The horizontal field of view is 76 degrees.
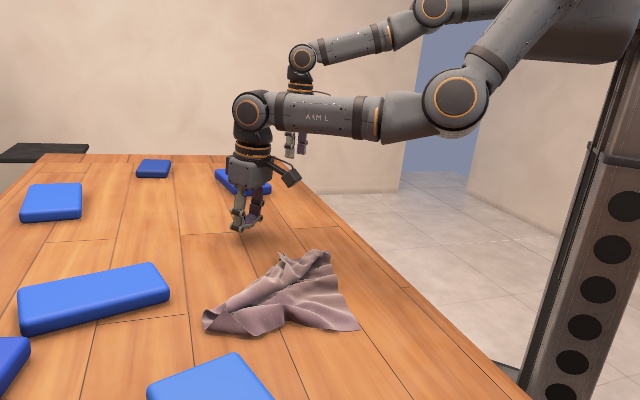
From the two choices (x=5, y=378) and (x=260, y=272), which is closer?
(x=5, y=378)

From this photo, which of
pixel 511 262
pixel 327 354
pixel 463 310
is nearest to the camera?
pixel 327 354

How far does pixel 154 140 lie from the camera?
9.250 ft

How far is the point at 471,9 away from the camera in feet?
3.056

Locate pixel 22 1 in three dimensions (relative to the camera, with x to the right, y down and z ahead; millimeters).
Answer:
(-1705, -1137, 2327)

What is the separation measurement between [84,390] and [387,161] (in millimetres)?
3273

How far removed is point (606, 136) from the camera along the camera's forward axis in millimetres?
768

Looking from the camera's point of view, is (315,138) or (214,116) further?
(315,138)

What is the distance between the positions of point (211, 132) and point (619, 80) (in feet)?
8.416

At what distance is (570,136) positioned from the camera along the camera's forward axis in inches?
112.77

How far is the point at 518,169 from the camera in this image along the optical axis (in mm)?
3292

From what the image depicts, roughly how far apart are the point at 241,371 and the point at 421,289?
5.884 ft

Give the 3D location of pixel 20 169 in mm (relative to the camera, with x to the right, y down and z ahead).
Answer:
(-1917, -195, 2599)

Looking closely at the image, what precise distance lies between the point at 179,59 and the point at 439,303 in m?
2.216

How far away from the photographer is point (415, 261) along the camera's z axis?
238.8 cm

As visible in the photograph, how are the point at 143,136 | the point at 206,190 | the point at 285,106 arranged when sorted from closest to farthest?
the point at 285,106 → the point at 206,190 → the point at 143,136

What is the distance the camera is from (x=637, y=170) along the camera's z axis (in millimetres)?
716

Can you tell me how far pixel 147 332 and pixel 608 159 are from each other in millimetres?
800

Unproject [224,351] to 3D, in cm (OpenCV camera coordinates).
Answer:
(-11.4, 18.1, 48.4)

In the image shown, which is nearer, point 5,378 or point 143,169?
point 5,378

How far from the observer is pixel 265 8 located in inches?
109.65

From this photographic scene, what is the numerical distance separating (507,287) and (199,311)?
2043 mm

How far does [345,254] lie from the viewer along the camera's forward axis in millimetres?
763
